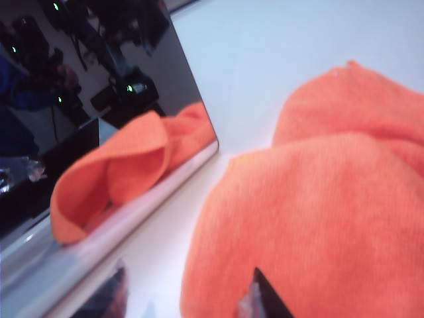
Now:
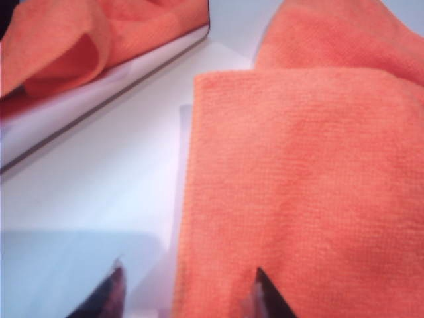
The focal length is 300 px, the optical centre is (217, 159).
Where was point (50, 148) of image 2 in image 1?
[107, 260]
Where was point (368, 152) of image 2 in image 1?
[341, 230]
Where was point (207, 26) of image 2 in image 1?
[217, 141]
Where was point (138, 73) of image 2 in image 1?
[167, 190]
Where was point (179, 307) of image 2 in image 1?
out of view
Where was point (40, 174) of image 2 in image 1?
[100, 282]
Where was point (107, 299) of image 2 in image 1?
on the gripper
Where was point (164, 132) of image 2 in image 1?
[188, 234]
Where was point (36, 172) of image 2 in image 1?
[97, 281]
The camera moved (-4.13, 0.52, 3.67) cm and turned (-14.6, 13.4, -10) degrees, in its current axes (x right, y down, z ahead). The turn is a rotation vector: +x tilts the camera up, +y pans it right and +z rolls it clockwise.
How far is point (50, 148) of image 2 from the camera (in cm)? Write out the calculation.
Same point in image 1: (107, 260)
Lens distortion: small
Corrected for the turn = (107, 260) rotated by (14.6, -13.4, 10) degrees = (15, 159)
Parallax in x = 15 - 50 = -35 px
Pixels from centre = 15 - 217 = -202 px
Depth = (focal length * move right - pixels from centre * move ahead) / parallax = (300 * (-4.13) - (-202) * 3.67) / (-35) = (-1239 - (-741.34)) / (-35) = -497.66 / (-35) = 14.2 cm
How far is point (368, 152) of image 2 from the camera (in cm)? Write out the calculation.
Same point in image 1: (341, 230)
Lens distortion: small
Corrected for the turn = (341, 230) rotated by (14.6, -13.4, 10) degrees = (256, 163)
Parallax in x = 256 - 368 = -112 px
Pixels from centre = 256 - 217 = 39 px
Depth = (focal length * move right - pixels from centre * move ahead) / parallax = (300 * (-4.13) - 39 * 3.67) / (-112) = (-1239 - 143.13) / (-112) = -1382.13 / (-112) = 12.3 cm
